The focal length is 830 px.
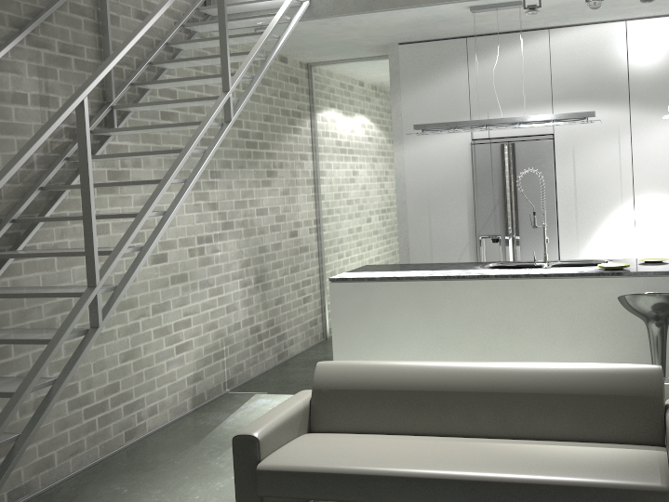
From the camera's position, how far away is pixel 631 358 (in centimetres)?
548

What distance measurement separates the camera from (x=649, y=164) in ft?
23.2

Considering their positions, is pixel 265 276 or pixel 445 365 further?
pixel 265 276

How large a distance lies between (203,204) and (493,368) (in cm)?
328

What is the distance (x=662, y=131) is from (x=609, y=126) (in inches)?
17.5

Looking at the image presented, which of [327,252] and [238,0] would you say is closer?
[238,0]

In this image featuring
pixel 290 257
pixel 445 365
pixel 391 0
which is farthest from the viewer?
pixel 290 257

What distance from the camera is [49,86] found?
5.03 metres

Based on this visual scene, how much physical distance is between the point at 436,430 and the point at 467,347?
69.6 inches

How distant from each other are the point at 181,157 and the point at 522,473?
2.51 metres

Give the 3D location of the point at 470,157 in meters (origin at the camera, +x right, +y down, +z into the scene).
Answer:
(1.27, -0.88, 7.64)

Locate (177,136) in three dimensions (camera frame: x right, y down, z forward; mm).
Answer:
(-1195, -878, 6349)

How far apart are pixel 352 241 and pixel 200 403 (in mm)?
2860

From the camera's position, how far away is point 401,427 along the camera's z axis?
4.24m

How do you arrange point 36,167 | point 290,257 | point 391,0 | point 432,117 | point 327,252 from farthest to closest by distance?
1. point 327,252
2. point 290,257
3. point 432,117
4. point 391,0
5. point 36,167

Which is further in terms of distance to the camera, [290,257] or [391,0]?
[290,257]

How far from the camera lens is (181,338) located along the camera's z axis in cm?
636

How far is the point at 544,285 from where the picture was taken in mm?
5643

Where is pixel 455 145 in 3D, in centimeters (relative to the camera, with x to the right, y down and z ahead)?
(114, -99, 768)

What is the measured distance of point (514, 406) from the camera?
405 cm

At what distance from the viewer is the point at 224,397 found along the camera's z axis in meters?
6.83

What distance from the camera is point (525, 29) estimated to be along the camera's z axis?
7.34m

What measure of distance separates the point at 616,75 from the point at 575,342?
9.12 feet
